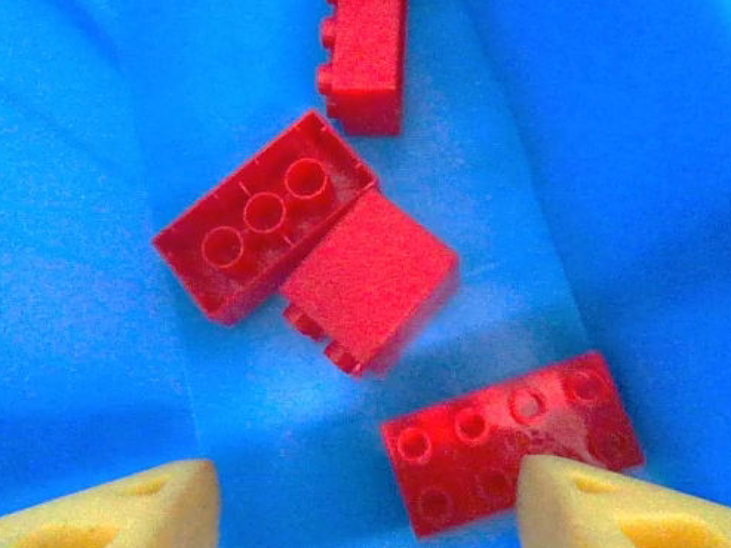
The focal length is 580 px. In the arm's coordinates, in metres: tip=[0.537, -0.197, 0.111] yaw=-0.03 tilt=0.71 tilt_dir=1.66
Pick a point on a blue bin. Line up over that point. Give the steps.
Blue bin: at (54, 212)
Going straight down, the gripper lands at: (391, 465)
Offset right in the image ≈ -0.079 m
Offset up in the image ≈ 0.061 m
Image right, in the arm's axes = (cos(yaw), sin(yaw)) = (cos(-0.03), sin(-0.03)) = (1.000, -0.030)
Image up, in the arm's axes = (-sin(yaw), cos(yaw)) = (0.030, 1.000)
Move = offset right × image right + offset up × image up = -0.079 × (1.000, -0.030) + 0.061 × (0.030, 1.000) = (-0.077, 0.063) m
Goal = tip + move = (0.537, -0.197) + (-0.077, 0.063) = (0.460, -0.134) m
Length of the move = √((-0.077)² + 0.063²) = 0.099 m
Lined up already (within 0.02 m)? 0.099 ≥ 0.02, so no
